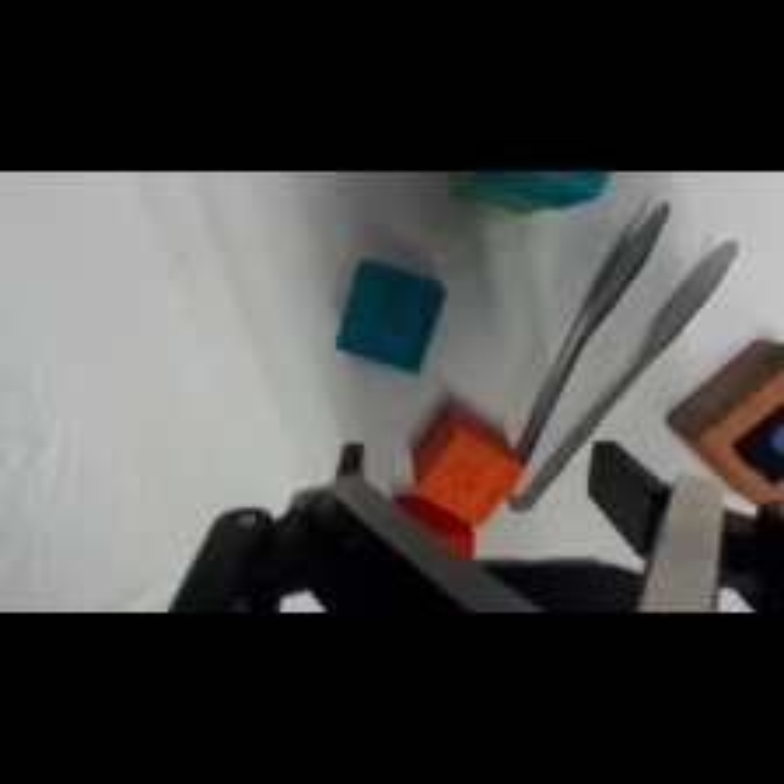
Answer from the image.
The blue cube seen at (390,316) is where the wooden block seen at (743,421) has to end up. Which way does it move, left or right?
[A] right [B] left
B
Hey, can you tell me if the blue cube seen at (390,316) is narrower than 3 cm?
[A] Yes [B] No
B
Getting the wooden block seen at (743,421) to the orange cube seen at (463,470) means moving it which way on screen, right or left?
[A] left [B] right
A
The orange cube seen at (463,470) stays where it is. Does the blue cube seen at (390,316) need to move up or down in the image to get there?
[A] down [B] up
A
